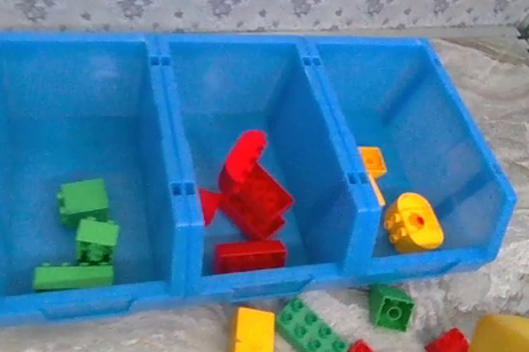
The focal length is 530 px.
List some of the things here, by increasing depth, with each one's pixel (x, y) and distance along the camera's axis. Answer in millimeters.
green toy brick: [96, 242], 418 mm
green toy brick: [61, 276], 429 mm
red toy brick: [231, 258], 467 mm
green toy brick: [79, 200], 471 mm
red toy brick: [249, 147], 479 mm
green toy brick: [389, 307], 484 mm
red toy brick: [267, 199], 493 mm
red toy brick: [209, 200], 500 mm
red toy brick: [237, 210], 506 mm
yellow toy brick: [412, 226], 532 mm
blue plastic bin: [224, 87], 563 mm
yellow toy brick: [375, 164], 573 mm
blue plastic bin: [396, 96], 617 mm

